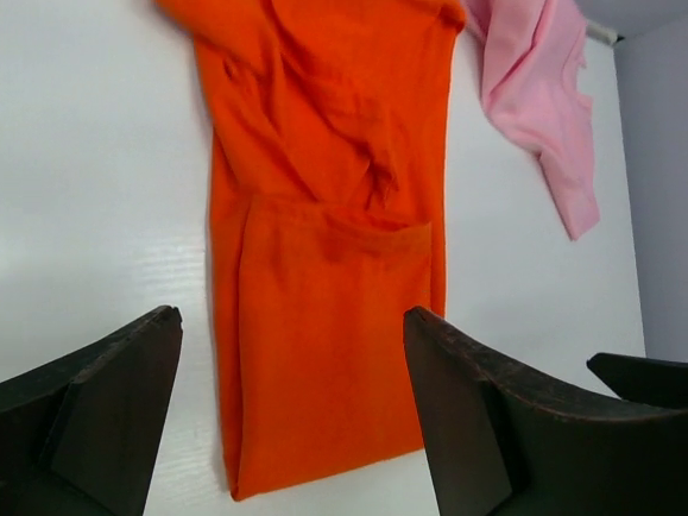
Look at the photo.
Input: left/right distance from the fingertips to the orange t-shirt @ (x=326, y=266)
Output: 17 mm to the right
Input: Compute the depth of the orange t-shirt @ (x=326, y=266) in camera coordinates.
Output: 338 mm
